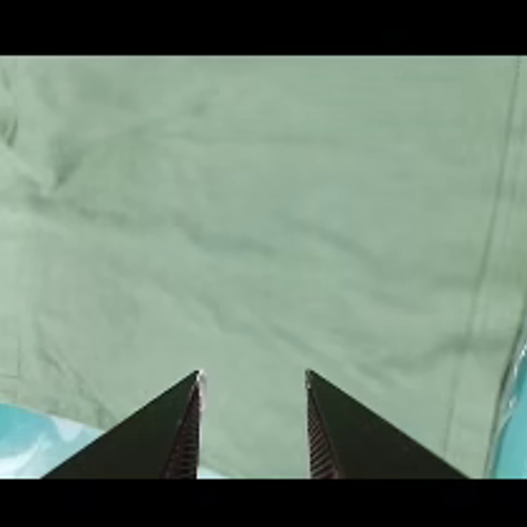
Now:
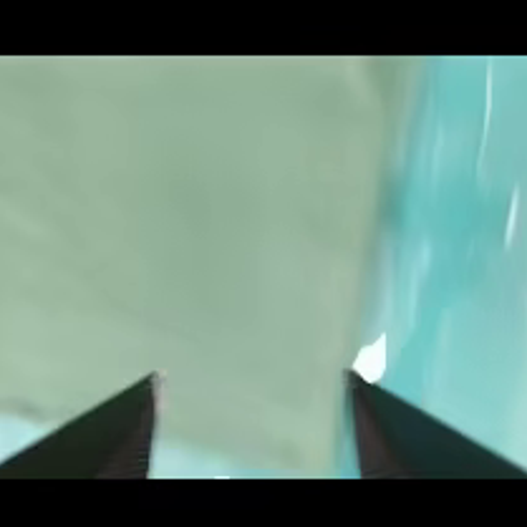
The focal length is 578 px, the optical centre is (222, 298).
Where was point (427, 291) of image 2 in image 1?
out of view
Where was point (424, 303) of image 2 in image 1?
out of view
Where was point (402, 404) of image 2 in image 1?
on the gripper
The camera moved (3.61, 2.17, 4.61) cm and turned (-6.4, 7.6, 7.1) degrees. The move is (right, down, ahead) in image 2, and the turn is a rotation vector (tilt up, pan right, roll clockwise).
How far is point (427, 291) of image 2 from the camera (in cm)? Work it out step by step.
Same point in image 1: out of view, so can't triangulate
Estimated depth ≈ 29.2 cm
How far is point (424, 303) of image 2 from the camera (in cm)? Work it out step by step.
Same point in image 1: out of view, so can't triangulate
Estimated depth ≈ 29.5 cm
